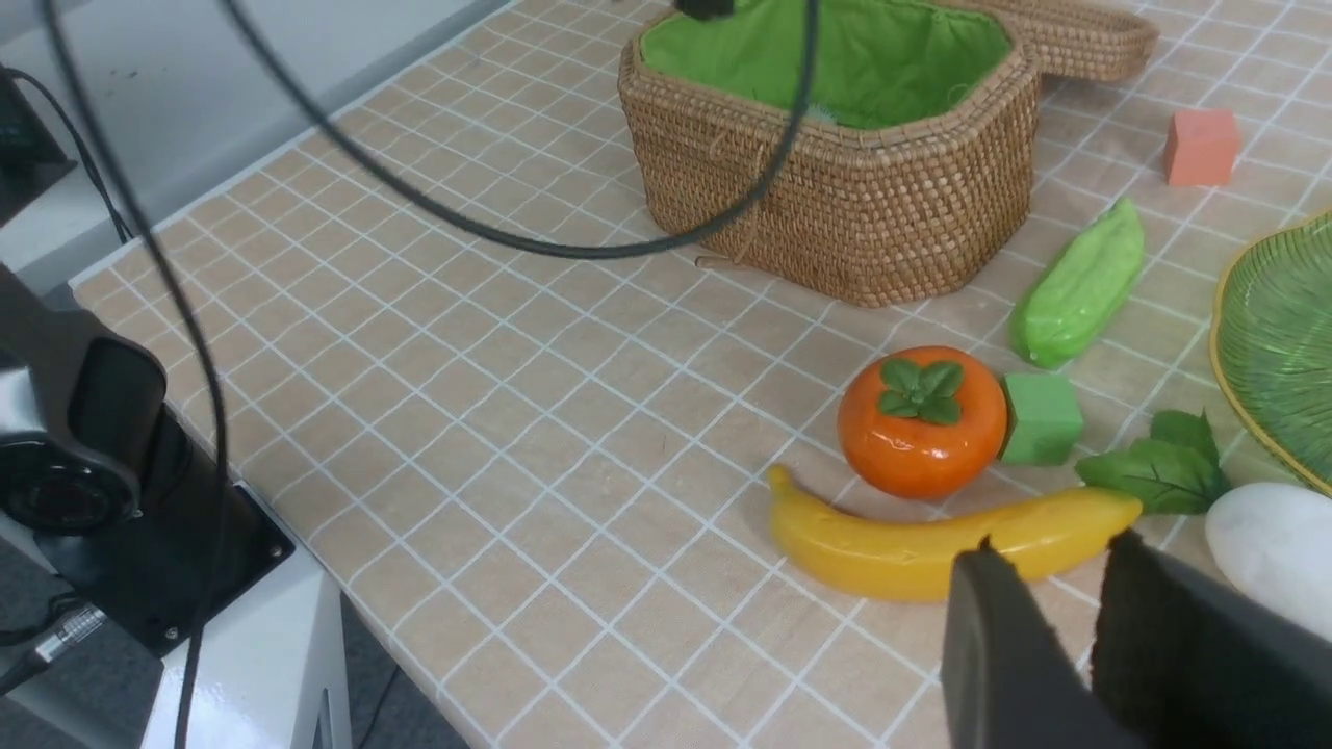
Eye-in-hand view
need distance the basket seen at <895, 206> to the banana seen at <880, 560>
Report lengths in centimeters.
Answer:
21.1 centimeters
To pick up the green cube, how wide is it across (centimeters)?
Answer:
3.6 centimeters
How far back from the lens is the green cube (centimeters)?
Answer:
49.4 centimeters
Which is the more faraway one, the basket seen at <895, 206> or the banana?
Answer:
the basket
